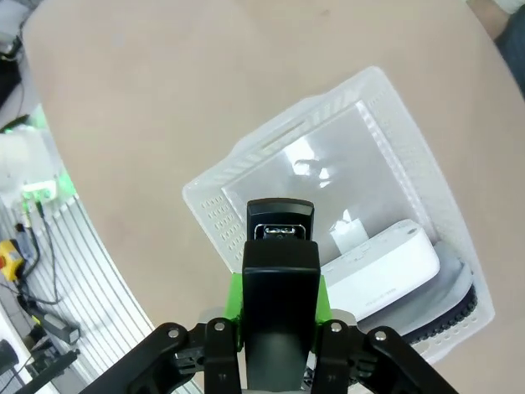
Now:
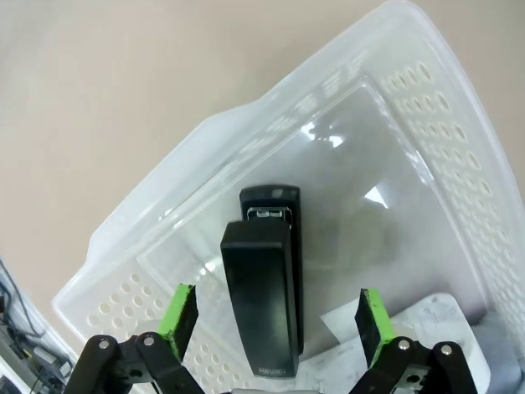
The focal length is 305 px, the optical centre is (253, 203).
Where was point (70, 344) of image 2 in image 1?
[121, 276]
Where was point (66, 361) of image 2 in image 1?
[76, 329]
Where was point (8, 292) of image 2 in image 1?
[36, 254]
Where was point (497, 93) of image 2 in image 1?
[428, 110]
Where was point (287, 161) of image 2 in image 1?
[320, 136]
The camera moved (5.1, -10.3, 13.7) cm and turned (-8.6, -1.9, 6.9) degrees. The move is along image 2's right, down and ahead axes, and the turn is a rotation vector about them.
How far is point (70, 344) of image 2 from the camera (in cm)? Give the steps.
Match in image 1: (121, 276)
Lens distortion: too large to triangulate
Depth by eye: about 29.4 cm
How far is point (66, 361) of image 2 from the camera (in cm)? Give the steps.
Match in image 1: (76, 329)
Lens distortion: too large to triangulate
Depth by eye: about 54.5 cm
